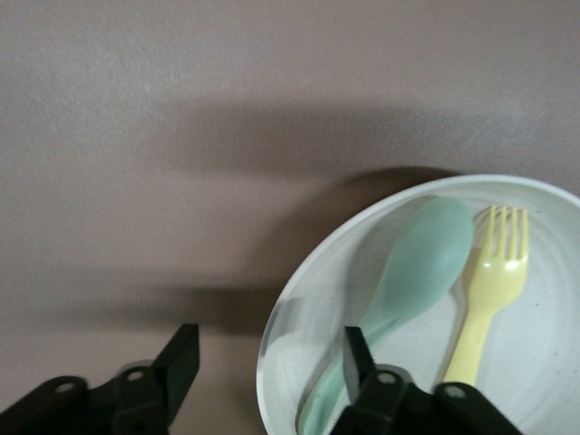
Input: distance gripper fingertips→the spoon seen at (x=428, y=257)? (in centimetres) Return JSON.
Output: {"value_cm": 8.7}
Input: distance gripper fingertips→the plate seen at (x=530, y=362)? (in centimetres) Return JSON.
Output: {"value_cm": 16.3}
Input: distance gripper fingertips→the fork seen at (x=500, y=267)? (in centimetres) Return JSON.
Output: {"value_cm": 12.3}
